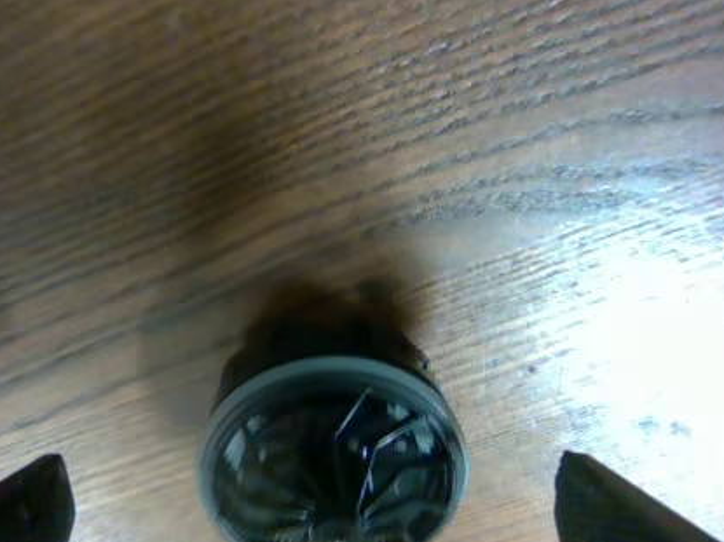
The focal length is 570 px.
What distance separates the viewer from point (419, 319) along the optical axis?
4.83 inches

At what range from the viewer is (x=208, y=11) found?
0.097 metres

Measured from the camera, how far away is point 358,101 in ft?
0.345

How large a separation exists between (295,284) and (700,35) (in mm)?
86

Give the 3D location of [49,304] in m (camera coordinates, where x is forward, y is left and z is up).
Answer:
(0.113, 0.066, -0.007)

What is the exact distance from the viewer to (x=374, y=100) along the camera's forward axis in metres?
0.105

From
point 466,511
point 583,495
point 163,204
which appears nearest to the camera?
point 583,495

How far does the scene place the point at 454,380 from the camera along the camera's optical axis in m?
0.129

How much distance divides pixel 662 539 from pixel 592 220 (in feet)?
0.214

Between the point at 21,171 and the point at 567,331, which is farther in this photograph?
the point at 567,331

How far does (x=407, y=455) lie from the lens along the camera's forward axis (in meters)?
0.102

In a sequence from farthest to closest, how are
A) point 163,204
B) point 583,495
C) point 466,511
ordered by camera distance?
point 466,511 → point 163,204 → point 583,495

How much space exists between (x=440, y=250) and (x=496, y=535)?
8.0 centimetres

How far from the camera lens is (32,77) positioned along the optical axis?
97 mm

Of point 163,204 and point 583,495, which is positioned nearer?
point 583,495

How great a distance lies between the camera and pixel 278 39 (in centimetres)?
10.0

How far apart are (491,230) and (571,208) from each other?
0.053 ft

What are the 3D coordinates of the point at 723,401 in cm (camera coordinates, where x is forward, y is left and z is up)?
(13.7, -8.2, -3.0)

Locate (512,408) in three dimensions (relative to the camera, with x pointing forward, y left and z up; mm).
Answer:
(133, -34, -31)

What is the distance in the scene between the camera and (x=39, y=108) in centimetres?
9.9

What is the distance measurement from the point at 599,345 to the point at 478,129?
56mm

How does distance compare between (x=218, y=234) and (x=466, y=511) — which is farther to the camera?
(x=466, y=511)

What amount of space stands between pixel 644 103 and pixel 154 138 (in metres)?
0.091
